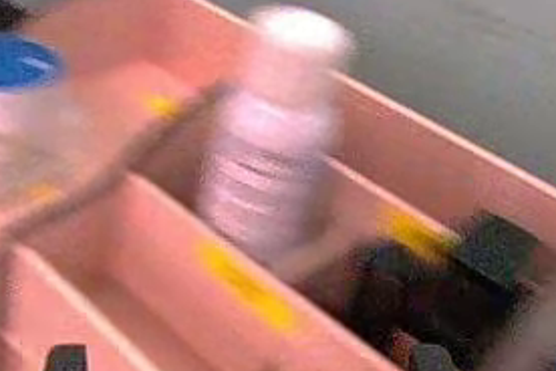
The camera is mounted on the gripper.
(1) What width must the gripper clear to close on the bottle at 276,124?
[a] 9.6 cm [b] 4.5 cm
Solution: [b]
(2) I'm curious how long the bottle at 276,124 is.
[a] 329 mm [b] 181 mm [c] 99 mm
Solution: [c]
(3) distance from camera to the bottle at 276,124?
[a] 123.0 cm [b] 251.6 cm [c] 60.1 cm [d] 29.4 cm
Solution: [d]
